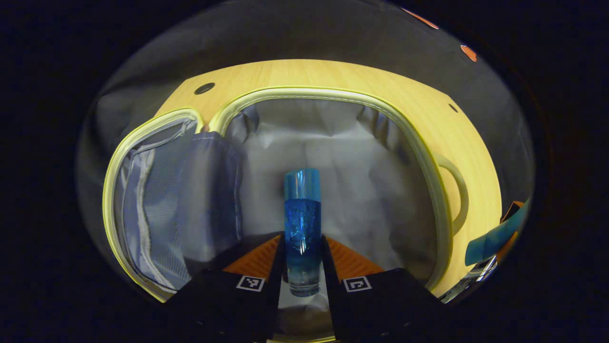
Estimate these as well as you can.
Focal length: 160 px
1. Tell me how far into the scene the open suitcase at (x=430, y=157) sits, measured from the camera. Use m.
Looks like 0.128 metres.
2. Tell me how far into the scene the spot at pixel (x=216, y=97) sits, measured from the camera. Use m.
Looks like 0.264 metres.
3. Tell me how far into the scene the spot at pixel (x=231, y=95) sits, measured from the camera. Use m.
Looks like 0.264 metres.
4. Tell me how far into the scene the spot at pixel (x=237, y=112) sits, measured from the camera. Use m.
Looks like 0.161 metres.
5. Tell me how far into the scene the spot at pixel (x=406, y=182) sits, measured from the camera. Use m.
Looks like 0.167 metres.
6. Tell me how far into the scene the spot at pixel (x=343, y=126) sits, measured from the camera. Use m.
Looks like 0.200 metres.
